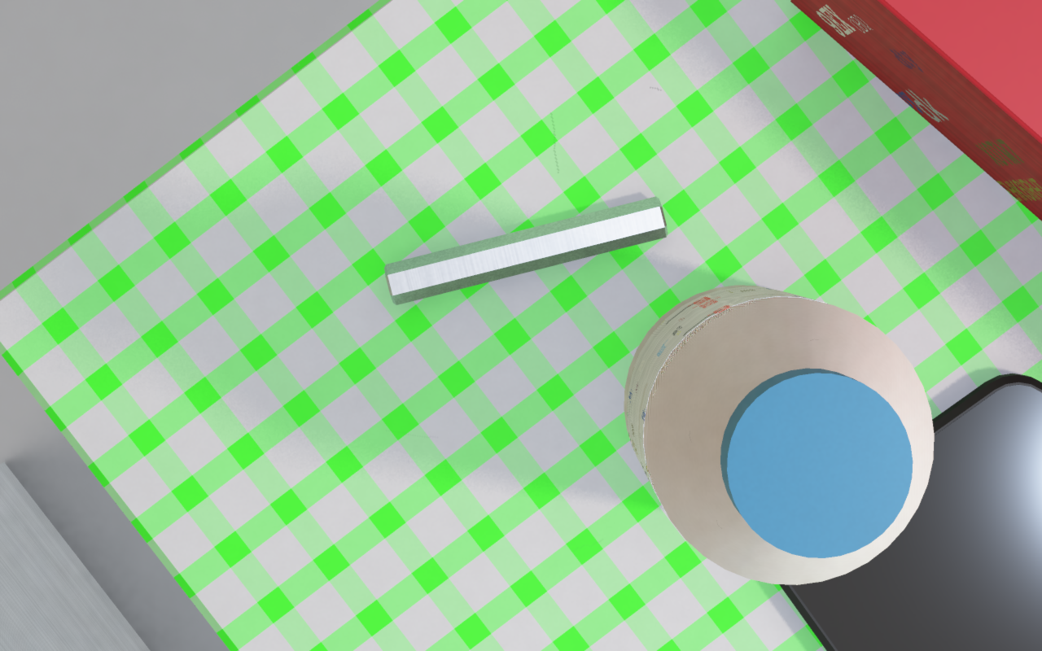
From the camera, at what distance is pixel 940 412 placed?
53.6 centimetres

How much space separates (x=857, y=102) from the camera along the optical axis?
1.749ft

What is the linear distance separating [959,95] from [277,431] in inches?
6.47

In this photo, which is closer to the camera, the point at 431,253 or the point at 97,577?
the point at 431,253

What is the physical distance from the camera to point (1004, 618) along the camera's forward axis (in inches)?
20.86

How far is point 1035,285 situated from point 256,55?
0.882 meters

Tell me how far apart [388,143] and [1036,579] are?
168mm

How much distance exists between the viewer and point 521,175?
21.01 inches

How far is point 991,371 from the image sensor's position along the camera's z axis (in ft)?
1.758

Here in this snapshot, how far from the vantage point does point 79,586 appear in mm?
1339

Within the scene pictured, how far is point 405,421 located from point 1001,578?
133mm

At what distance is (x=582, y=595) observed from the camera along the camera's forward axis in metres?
0.538

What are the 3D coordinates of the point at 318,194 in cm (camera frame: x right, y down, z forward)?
(-4.4, -2.8, 53.4)

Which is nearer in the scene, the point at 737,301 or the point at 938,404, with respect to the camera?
the point at 737,301

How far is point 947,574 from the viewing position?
0.529 m

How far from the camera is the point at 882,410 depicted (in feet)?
1.305

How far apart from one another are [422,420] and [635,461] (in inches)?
1.85

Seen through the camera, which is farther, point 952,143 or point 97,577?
point 97,577

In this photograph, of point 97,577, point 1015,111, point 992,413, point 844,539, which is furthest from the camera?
point 97,577

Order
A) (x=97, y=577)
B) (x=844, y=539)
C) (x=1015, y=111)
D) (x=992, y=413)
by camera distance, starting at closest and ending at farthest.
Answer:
(x=844, y=539)
(x=1015, y=111)
(x=992, y=413)
(x=97, y=577)

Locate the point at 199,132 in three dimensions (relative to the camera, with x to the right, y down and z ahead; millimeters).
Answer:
(-178, -107, 1369)

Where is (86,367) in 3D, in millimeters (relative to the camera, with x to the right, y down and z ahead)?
(-94, 9, 535)
